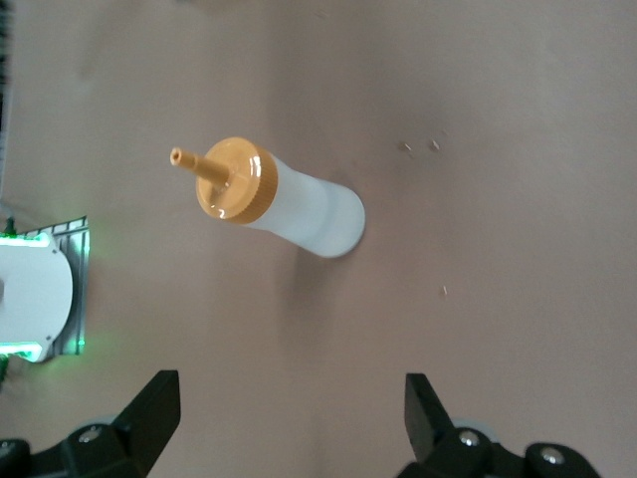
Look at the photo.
Operator: From this vantage point, how far off is the spot at (275,197)? Report lengths in cm.
Robot: 25.8 centimetres
Operator: Depth estimate for the spot at (325,130), please. Report lengths in cm.
Robot: 39.8 centimetres
Operator: Measured from the camera, is the spot at (493,35) farther than the spot at (148,98)? Return a boolean.
Robot: false
Operator: From where the camera is, is the spot at (155,418) the more distant one compared to the spot at (91,338)? Return a boolean.
Robot: false
